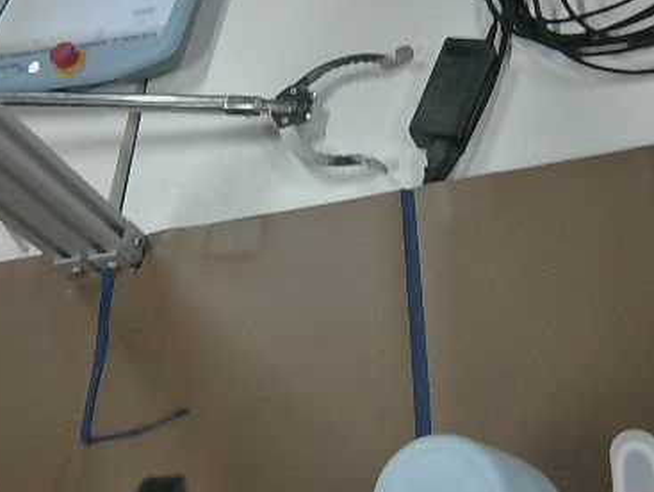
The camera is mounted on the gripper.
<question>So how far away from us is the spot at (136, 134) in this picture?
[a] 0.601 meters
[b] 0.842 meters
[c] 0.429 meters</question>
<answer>b</answer>
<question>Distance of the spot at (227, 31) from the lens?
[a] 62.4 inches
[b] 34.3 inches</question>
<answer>b</answer>
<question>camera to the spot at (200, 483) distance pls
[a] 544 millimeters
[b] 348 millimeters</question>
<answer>a</answer>
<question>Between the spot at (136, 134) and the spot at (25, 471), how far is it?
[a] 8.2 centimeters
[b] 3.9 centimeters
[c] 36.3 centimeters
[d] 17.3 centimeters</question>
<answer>c</answer>
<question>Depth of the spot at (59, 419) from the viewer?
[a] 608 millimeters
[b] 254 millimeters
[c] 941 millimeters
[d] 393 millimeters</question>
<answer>a</answer>
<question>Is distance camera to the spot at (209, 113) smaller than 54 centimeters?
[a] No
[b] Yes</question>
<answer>a</answer>
